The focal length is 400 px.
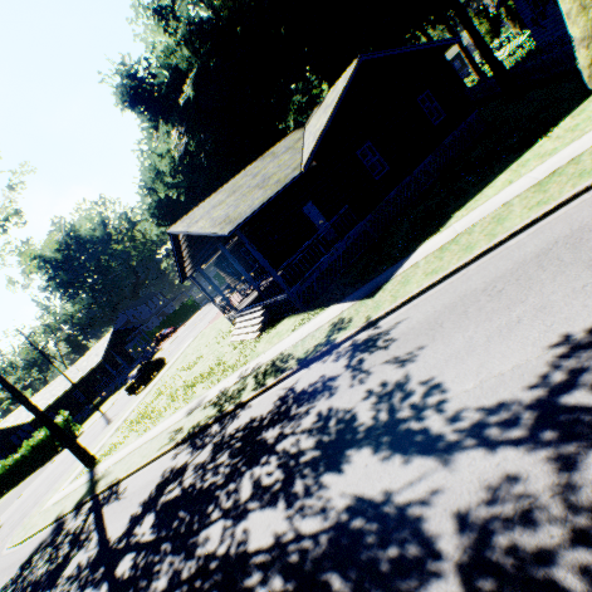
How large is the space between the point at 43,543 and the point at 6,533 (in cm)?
1091

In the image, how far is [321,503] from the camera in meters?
6.16

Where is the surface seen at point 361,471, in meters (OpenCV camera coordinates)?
(0.99, 2.71, 6.17)

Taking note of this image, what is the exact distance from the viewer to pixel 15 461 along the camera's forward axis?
4161 cm

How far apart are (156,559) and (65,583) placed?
457 centimetres

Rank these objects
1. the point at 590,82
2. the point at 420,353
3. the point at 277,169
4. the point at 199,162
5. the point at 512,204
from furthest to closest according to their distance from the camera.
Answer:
1. the point at 199,162
2. the point at 277,169
3. the point at 590,82
4. the point at 512,204
5. the point at 420,353

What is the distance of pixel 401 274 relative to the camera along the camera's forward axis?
12.1 m

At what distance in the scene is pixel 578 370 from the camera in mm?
5151

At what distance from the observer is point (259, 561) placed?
5973 millimetres

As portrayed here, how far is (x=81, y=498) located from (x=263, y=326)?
10.9 m

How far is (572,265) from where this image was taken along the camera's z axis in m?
7.05

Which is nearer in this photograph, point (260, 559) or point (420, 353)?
point (260, 559)

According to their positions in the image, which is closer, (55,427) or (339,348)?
(339,348)

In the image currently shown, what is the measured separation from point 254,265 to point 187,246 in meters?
9.05

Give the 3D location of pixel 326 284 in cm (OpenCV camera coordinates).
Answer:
(129, -48, 1829)

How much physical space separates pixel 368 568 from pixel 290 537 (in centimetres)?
166

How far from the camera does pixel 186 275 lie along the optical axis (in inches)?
988

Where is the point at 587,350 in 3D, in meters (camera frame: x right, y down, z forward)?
(3.63, 0.69, 5.33)

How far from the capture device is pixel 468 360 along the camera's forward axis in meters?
6.76

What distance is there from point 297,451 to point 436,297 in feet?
15.5

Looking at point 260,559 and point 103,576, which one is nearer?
point 260,559

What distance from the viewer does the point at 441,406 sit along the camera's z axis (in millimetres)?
6227

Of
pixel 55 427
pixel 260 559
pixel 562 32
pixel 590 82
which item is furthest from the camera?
pixel 562 32
